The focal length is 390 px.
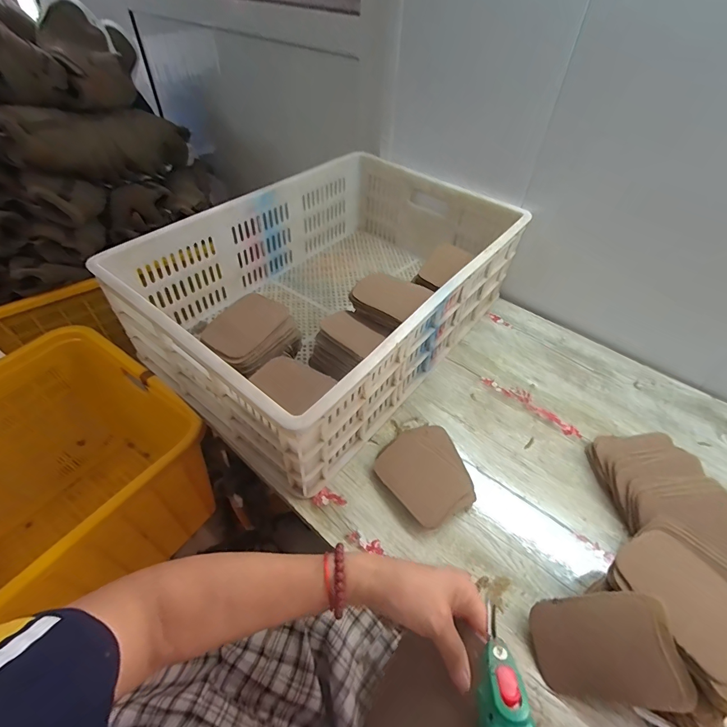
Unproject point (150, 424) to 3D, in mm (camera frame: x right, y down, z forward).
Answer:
(-676, 193, 1228)

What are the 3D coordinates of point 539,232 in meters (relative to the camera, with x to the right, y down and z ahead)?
(0.338, -0.252, 0.745)

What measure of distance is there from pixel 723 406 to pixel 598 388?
20.9cm

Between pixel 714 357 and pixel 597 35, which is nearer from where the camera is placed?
pixel 597 35

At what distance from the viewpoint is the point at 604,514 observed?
52.1 cm

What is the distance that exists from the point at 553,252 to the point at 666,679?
649mm

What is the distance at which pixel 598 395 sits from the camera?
66.5cm

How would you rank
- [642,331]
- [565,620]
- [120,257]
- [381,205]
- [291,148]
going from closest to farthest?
[565,620], [120,257], [642,331], [381,205], [291,148]

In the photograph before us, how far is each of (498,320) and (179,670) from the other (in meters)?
0.73

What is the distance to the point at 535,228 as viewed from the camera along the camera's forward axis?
74.4cm

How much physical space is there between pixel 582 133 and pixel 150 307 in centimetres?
72.8

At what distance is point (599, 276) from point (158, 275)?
78.5cm

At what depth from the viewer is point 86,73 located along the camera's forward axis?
3.368ft

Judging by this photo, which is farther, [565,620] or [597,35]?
[597,35]

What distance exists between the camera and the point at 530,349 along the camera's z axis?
0.73m

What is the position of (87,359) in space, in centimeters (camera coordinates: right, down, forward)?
(-73.5, -1.1, 103.2)

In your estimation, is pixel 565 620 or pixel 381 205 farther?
pixel 381 205

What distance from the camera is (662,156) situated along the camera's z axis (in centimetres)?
64.4

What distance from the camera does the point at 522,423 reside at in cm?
61.3

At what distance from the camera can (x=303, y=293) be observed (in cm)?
81.0

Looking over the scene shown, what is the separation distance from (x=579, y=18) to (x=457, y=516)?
2.317 ft

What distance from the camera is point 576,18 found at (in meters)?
0.54

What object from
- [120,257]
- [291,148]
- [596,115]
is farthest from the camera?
[291,148]
